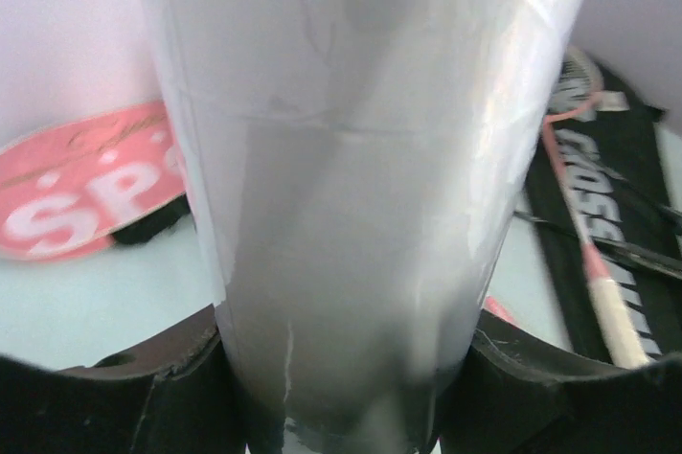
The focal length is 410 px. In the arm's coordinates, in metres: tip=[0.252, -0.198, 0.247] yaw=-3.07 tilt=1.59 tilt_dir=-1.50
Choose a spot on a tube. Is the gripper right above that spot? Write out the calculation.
Tube: at (355, 105)
Spot straight below the gripper: (343, 442)
Offset right in the picture ≈ 0.000 m
Offset up in the picture ≈ -0.044 m (as if seen from straight overhead; perspective puts the point's pixel above the landing spot)
Picture right, in the arm's axes = (cos(yaw), sin(yaw)) = (cos(-3.07), sin(-3.07)) = (-0.997, -0.072)
Picture up, in the arm's axes = (-sin(yaw), cos(yaw)) = (0.072, -0.997)
Move = offset right × picture right + offset up × picture up = 0.000 × (-0.997, -0.072) + (-0.044) × (0.072, -0.997) = (-0.003, 0.044) m
Target = tip + move = (0.252, -0.198) + (-0.003, 0.044) = (0.249, -0.154) m
Length of the move = √((-0.003)² + 0.044²) = 0.044 m
Lined up (within 0.02 m)? 0.044 ≥ 0.02, so no
